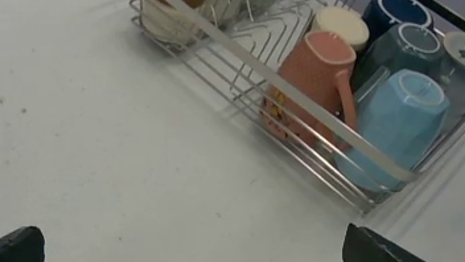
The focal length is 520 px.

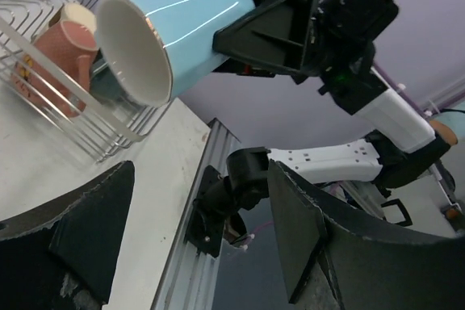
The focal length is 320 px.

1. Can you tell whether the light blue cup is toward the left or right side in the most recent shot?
Left.
